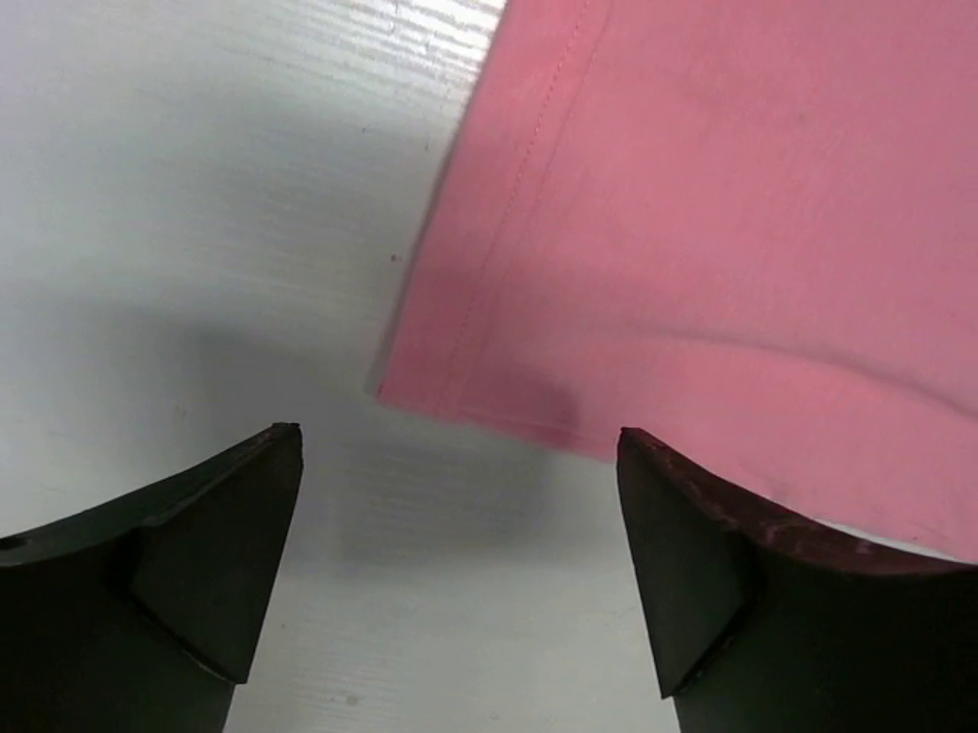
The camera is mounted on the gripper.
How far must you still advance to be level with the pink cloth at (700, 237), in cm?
5.0
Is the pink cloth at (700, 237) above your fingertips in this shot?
yes
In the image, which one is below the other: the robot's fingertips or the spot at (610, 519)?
the spot at (610, 519)
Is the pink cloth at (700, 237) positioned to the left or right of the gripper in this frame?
right
